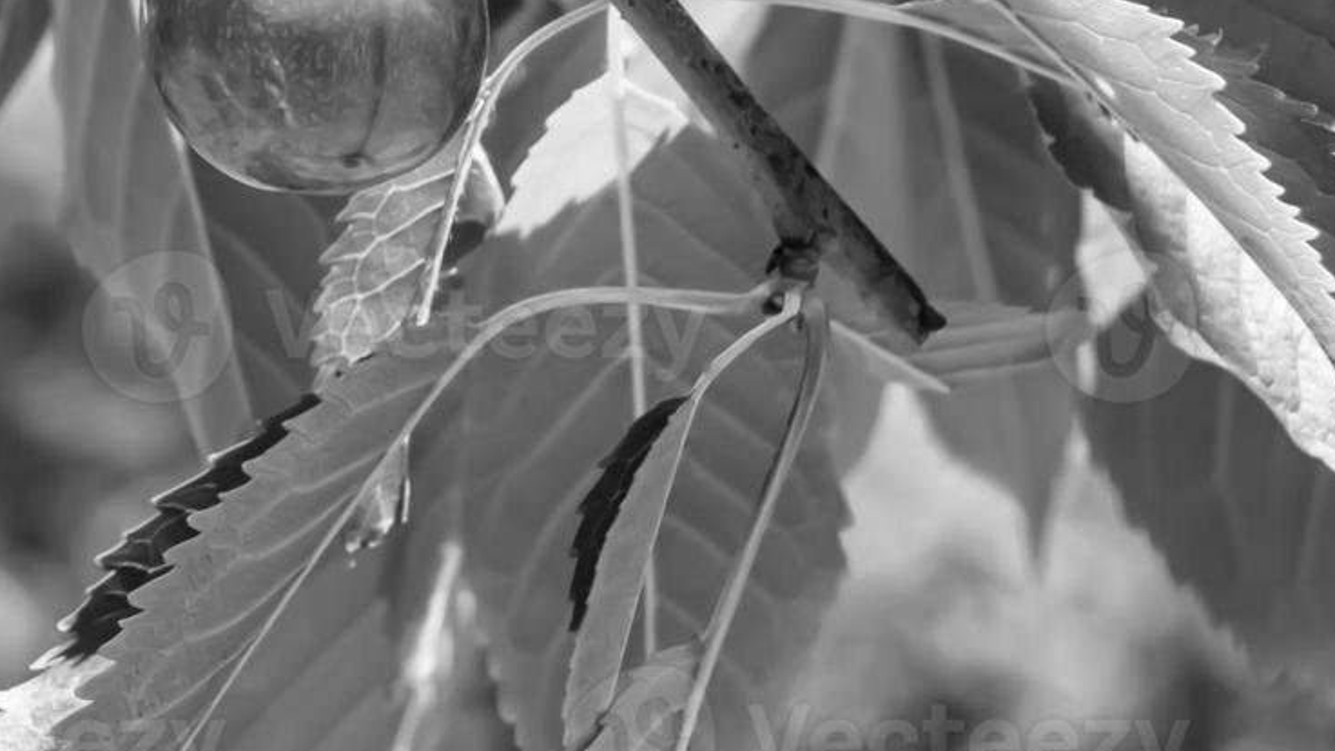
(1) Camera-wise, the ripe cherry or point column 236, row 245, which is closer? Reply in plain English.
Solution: Looking at the ripe cherry and point column 236, row 245, the camera sits closer to the ripe cherry.
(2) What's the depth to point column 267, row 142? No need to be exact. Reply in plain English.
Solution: The camera is separated from point column 267, row 142 by 263mm.
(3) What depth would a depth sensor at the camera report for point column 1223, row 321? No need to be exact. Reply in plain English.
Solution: Point column 1223, row 321 has a depth from the camera of 282mm.
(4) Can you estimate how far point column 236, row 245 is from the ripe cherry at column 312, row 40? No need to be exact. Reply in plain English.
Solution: The distance separating the ripe cherry at column 312, row 40 and point column 236, row 245 is roughly 113mm.
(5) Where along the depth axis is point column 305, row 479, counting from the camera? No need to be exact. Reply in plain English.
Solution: The distance between the lens and point column 305, row 479 is 275mm.
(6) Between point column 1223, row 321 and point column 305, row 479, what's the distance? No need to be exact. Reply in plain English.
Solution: Taking depth into account, point column 1223, row 321 and point column 305, row 479 are 71mm apart.
